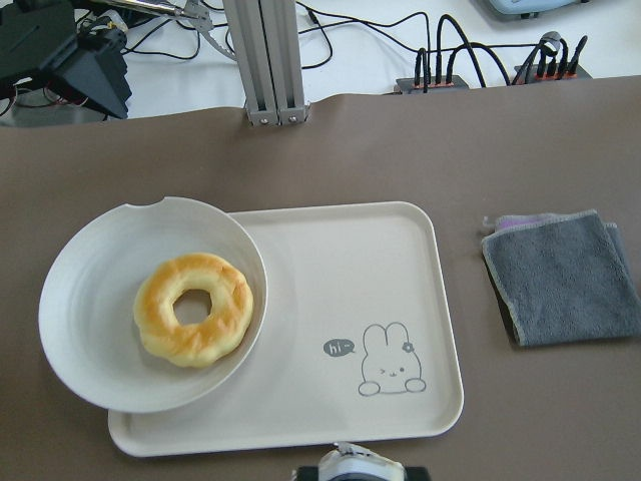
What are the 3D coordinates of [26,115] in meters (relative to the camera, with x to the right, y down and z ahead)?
(-0.426, -0.178, 0.666)

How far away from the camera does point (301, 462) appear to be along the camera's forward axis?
0.391 m

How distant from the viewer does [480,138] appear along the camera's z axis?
520 mm

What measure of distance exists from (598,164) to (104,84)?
2.008ft

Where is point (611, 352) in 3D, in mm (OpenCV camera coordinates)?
(264, 103, 421)

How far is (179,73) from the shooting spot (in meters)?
0.714

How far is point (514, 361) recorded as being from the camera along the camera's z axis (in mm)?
420

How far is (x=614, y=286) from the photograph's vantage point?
1.429 ft

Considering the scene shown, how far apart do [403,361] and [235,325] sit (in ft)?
0.506

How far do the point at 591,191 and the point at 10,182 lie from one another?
632mm

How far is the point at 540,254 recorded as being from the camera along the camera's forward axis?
17.81 inches

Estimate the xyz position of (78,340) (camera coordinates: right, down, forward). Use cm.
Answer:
(-21.7, 9.0, 41.3)

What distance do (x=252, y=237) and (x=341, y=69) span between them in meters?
0.359

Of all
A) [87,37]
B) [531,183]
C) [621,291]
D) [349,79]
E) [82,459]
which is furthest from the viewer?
[349,79]

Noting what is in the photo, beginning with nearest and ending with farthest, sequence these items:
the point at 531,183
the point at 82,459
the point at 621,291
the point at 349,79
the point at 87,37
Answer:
the point at 82,459 < the point at 621,291 < the point at 531,183 < the point at 87,37 < the point at 349,79

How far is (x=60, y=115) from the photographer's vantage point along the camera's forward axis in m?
0.673

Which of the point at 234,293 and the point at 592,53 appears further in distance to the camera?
the point at 592,53

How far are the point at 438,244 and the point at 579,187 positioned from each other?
0.168 meters

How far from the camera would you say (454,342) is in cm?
41.8

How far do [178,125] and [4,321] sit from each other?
0.888 ft

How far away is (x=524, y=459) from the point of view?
1.268 ft

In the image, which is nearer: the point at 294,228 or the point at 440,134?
the point at 294,228
